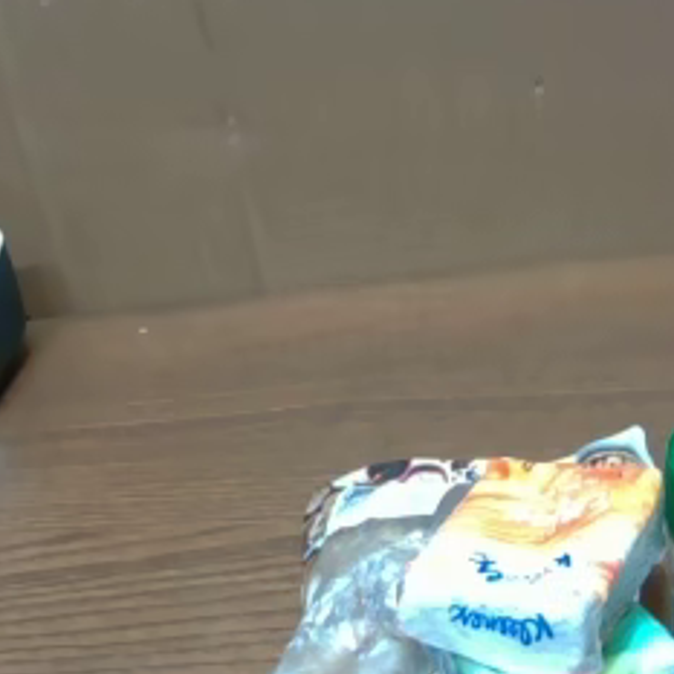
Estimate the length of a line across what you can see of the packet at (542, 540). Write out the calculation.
Actual size ≈ 5.2 cm
Edges: (461, 499), (636, 589)
Size in the image = sqrt((636 - 461)^2 + (589 - 499)^2) = 197 px
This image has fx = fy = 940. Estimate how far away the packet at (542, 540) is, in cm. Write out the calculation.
Distance from the camera = focal length * actual size / size in the image = 940 * 5.2 / 197 = 24.8 cm
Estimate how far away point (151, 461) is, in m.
0.489
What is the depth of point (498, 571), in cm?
23.4
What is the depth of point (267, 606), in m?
0.373
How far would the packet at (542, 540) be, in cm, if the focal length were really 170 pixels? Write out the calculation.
Distance from the camera = focal length * actual size / size in the image = 170 * 5.2 / 197 = 4.5 cm
